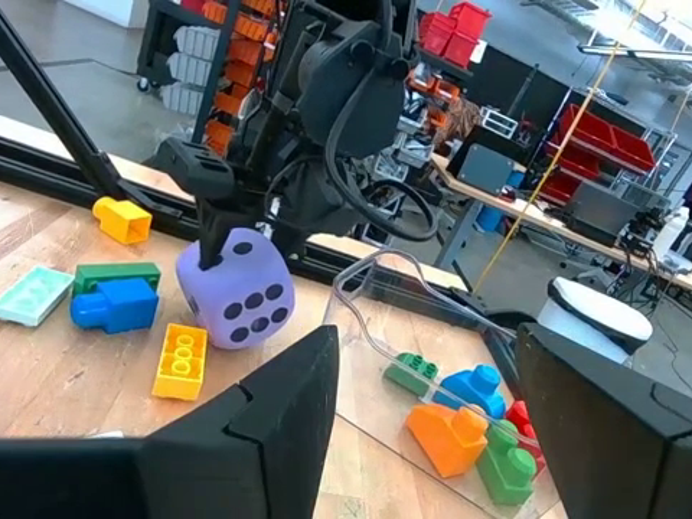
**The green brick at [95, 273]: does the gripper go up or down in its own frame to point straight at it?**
Go down.

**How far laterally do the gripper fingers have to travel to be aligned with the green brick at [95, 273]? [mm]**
I'd say 251 millimetres left.

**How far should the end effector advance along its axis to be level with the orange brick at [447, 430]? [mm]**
Estimated 218 millimetres.

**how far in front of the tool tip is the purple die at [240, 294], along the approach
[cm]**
25.6 centimetres more.

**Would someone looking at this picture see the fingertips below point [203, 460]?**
No.

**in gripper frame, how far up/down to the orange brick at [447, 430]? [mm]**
You'd move 213 millimetres down.

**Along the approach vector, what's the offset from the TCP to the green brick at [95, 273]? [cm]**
26.2 centimetres forward.

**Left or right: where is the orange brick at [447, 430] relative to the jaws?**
Looks like right.

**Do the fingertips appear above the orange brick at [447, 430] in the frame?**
Yes.

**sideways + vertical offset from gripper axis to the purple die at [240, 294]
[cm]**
Shift 12.9 centimetres left and 10.6 centimetres down.

